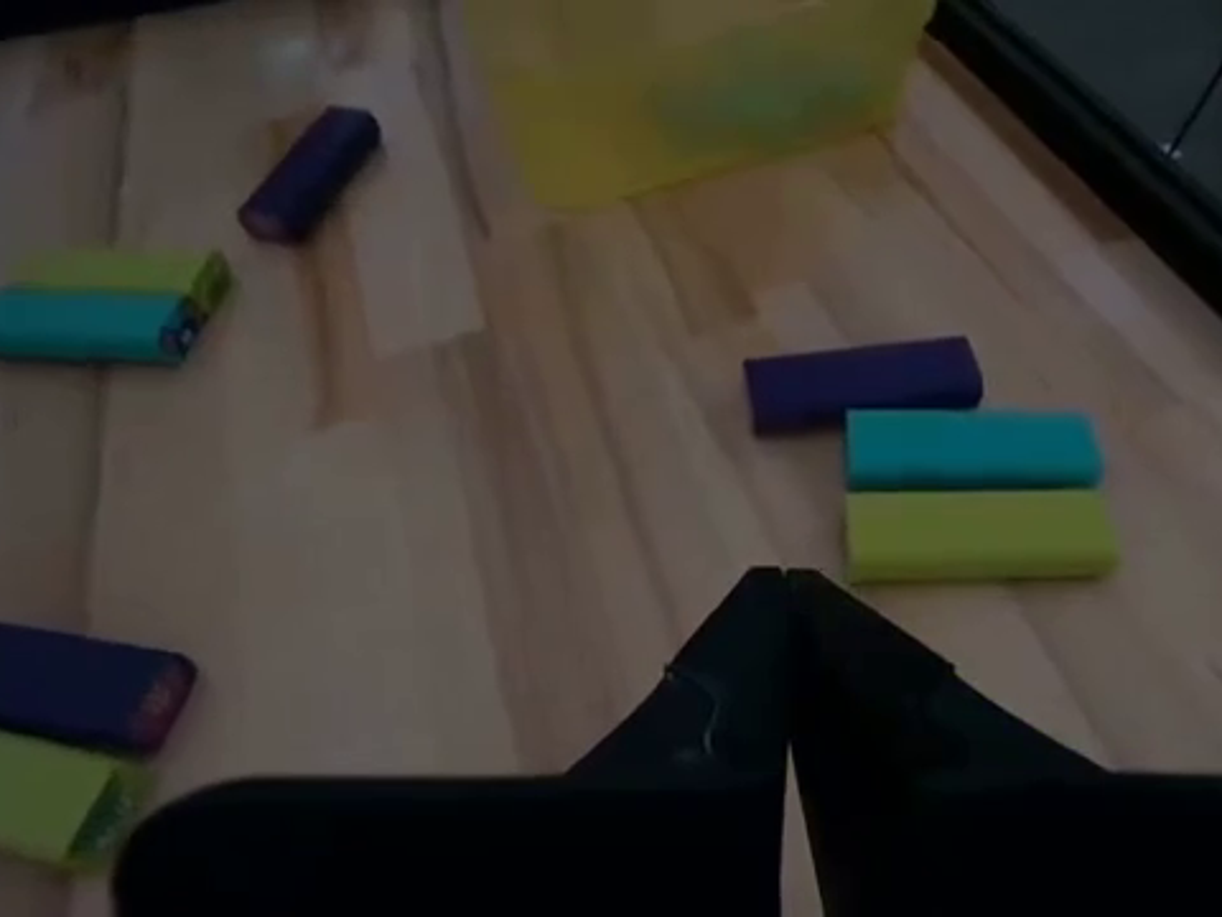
Input: How wide is the yellow-green block at (x=989, y=533), so I know how far to open the claw in centimeters? Just the number.
Output: 2.5
Input: Next: overall length of the yellow-green block at (x=989, y=533). Use centimeters. Just the number.
Output: 7.5
Input: Estimate depth: the purple block at (x=915, y=373). Use centimeters. Just the number.
Output: 26.7
